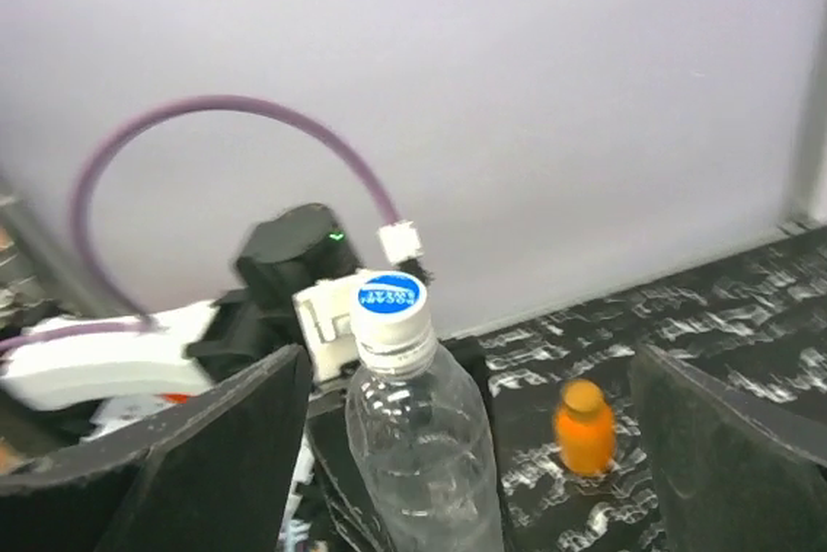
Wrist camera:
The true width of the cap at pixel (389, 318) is 1.2 inches.
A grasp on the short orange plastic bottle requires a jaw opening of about 2.5 inches.
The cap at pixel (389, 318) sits 8.2 inches from the camera.
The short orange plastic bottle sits 23.4 inches from the camera.
